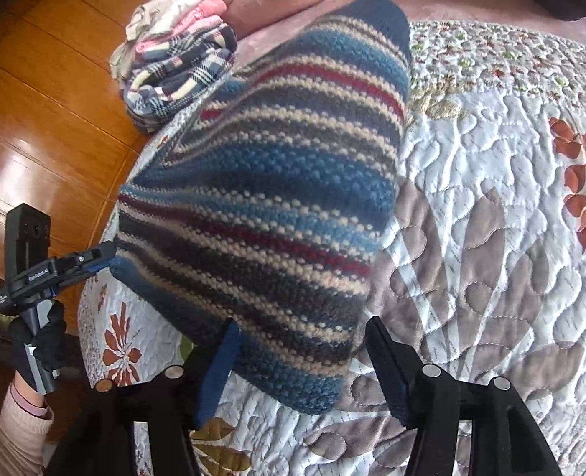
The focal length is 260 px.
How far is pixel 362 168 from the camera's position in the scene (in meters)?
0.107

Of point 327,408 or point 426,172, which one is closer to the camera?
point 327,408

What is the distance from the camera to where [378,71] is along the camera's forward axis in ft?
0.383

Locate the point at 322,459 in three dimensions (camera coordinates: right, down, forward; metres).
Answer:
(0.015, 0.124, 0.103)

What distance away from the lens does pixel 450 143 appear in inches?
5.52

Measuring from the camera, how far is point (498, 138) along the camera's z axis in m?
0.120

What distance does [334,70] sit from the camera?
113 millimetres

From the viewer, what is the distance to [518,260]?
0.095 meters

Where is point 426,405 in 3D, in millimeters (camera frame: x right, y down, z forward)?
(40, 49, 57)

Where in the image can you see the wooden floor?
(30, 116)

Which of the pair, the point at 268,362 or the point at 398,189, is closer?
the point at 268,362

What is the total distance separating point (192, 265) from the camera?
0.142 metres

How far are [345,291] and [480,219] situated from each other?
9.0cm

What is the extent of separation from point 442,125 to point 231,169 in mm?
146

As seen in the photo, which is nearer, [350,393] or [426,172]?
[350,393]

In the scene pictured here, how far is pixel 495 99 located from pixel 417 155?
9.2 centimetres

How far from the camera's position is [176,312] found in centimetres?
14.8

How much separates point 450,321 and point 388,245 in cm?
5.7
